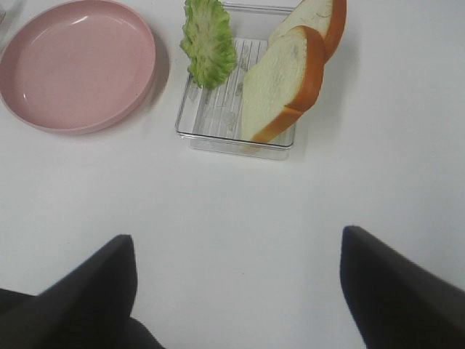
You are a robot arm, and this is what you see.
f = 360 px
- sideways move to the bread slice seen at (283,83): Right 0.055 m.
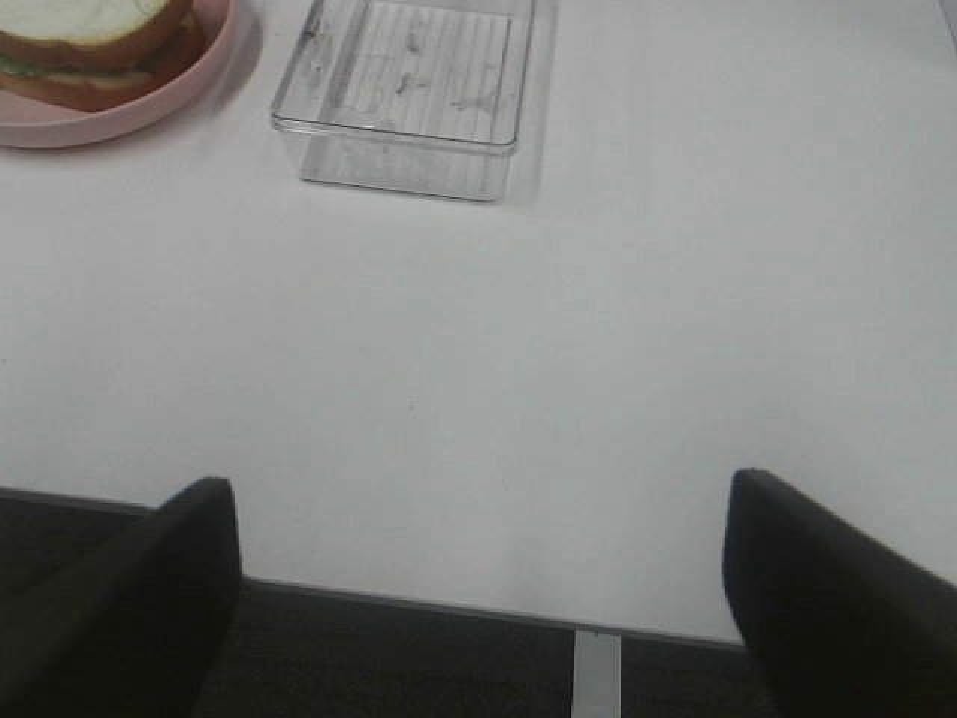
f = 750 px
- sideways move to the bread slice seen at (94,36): Left 0.201 m.
